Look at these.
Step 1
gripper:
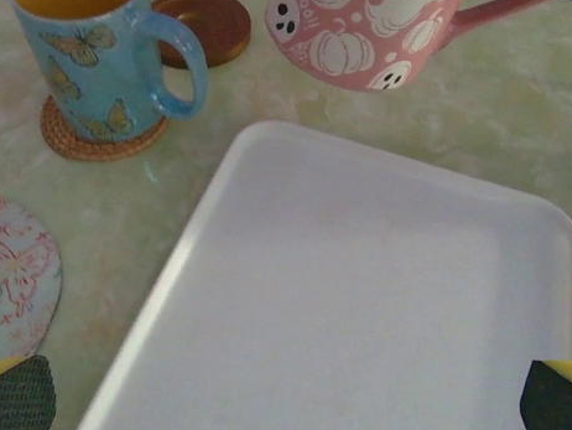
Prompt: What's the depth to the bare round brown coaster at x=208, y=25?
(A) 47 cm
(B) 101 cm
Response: A

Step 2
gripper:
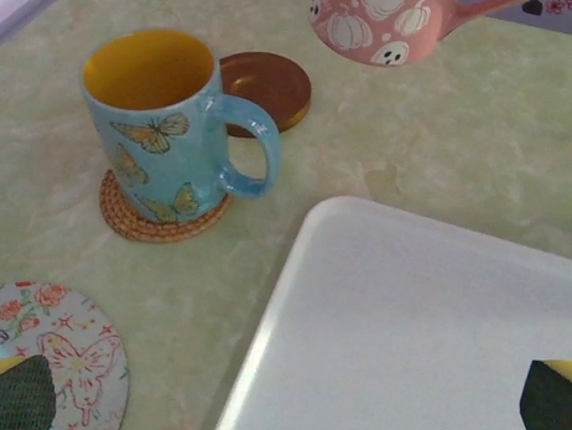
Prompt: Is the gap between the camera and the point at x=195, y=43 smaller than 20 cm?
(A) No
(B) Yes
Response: A

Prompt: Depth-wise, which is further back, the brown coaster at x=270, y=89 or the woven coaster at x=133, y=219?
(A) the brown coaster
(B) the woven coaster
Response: A

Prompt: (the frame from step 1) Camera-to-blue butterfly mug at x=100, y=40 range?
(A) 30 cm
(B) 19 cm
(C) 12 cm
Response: A

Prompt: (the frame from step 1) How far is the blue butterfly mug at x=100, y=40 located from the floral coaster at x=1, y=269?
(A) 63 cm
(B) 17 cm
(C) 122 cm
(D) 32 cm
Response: B

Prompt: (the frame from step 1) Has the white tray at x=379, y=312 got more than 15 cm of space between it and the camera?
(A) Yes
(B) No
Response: A

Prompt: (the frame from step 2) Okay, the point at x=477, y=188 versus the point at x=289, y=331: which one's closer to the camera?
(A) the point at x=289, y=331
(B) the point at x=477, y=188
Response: A

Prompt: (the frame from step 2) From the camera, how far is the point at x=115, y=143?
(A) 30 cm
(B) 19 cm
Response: A

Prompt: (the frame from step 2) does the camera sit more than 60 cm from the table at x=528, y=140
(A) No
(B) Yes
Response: A

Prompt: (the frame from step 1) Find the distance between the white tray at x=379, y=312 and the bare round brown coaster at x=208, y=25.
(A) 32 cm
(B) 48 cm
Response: A

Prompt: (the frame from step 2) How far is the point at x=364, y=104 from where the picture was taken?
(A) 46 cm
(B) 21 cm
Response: A

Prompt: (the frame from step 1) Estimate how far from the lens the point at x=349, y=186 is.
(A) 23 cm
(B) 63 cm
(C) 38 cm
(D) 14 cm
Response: C

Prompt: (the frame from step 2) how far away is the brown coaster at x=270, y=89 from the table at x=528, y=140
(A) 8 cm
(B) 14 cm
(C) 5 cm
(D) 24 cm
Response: D

